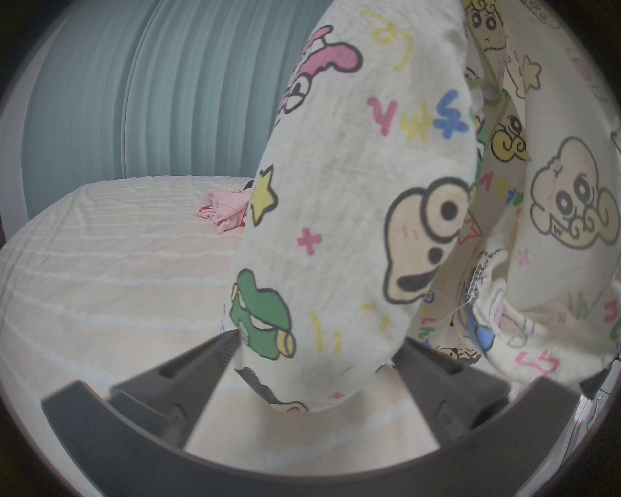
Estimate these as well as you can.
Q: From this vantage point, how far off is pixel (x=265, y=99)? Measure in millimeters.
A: 1025
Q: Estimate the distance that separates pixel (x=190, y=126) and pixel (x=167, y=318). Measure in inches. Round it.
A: 56
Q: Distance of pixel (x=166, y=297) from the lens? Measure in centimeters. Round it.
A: 19
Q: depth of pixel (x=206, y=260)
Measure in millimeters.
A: 274
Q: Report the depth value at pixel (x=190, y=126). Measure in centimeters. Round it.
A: 91
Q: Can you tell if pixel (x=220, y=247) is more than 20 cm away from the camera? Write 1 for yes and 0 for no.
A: 1
